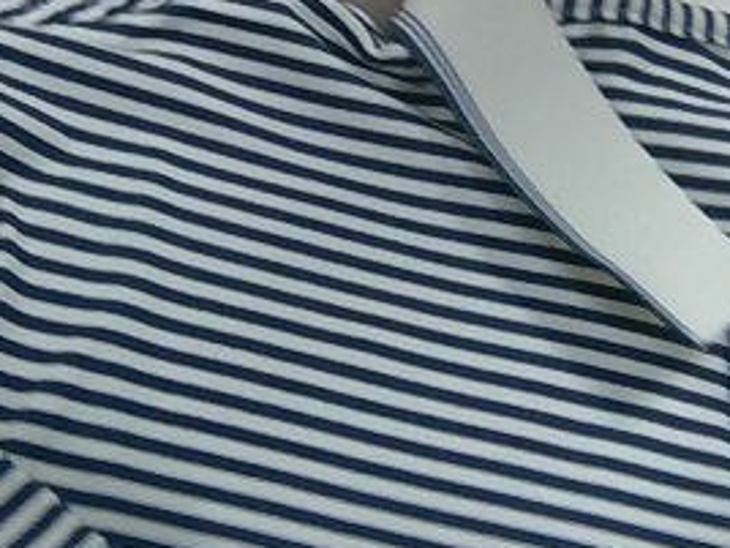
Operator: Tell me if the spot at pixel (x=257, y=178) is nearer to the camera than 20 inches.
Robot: Yes.
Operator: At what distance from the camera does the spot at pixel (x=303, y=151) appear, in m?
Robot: Somewhere near 0.273 metres.
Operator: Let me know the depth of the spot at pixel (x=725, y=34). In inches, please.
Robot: 12.6 inches from the camera.
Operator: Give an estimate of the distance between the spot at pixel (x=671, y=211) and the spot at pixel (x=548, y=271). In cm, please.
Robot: Around 3.4 centimetres.
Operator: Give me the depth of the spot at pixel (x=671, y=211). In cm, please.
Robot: Estimated at 29.2 centimetres.
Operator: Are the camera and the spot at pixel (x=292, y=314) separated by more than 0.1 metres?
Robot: Yes.
